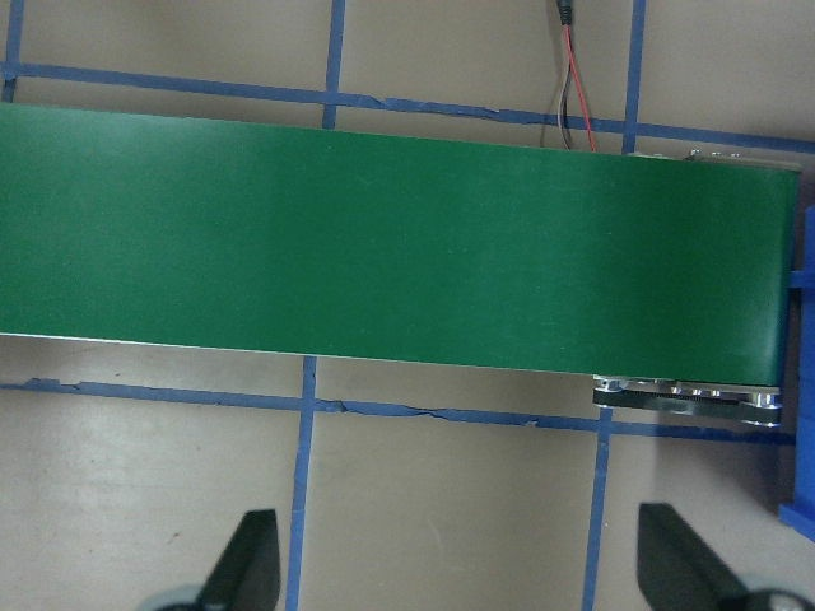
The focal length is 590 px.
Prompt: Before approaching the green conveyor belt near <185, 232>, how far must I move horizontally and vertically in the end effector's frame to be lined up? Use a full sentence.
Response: It's 16.0 centimetres left and 8.0 centimetres up in the gripper's frame.

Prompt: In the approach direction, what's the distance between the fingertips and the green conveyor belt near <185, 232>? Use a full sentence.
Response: Counting only the direction the gripper points, the green conveyor belt near <185, 232> is ahead of the jaw tips by 23.8 centimetres.

